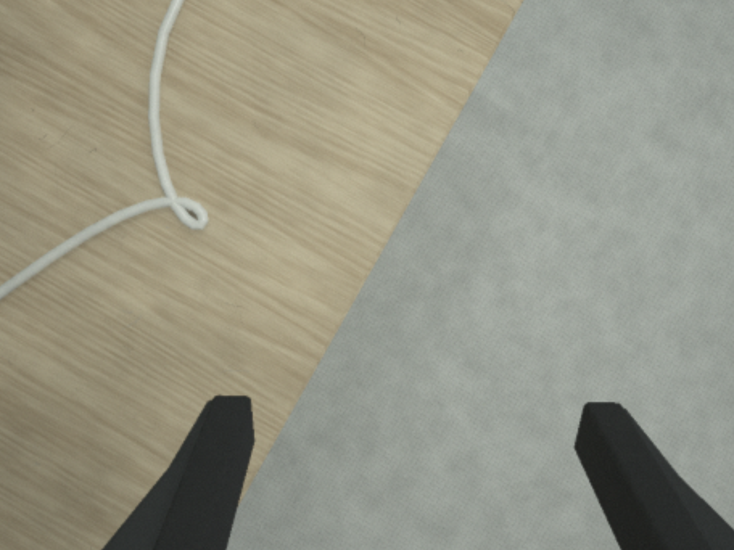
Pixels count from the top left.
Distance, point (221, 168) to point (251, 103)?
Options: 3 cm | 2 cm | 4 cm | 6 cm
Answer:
4 cm
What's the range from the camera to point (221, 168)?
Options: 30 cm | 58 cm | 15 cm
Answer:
30 cm
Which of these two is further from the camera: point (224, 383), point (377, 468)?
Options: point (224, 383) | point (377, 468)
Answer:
point (377, 468)
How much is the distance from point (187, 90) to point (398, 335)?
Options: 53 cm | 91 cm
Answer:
91 cm
